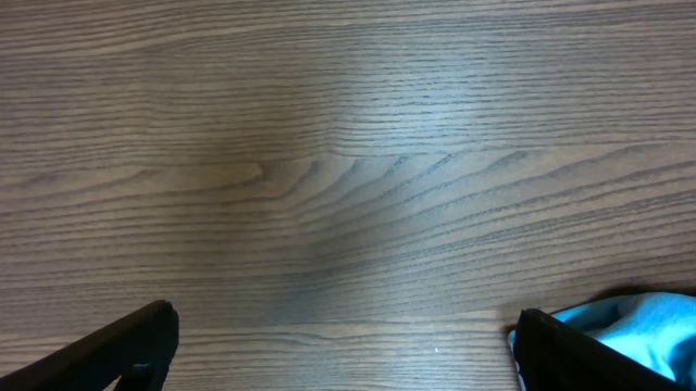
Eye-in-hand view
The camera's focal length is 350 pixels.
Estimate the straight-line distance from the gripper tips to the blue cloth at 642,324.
10.3 in
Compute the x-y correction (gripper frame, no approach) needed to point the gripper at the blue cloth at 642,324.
right: 8.1 in and down: 4.6 in
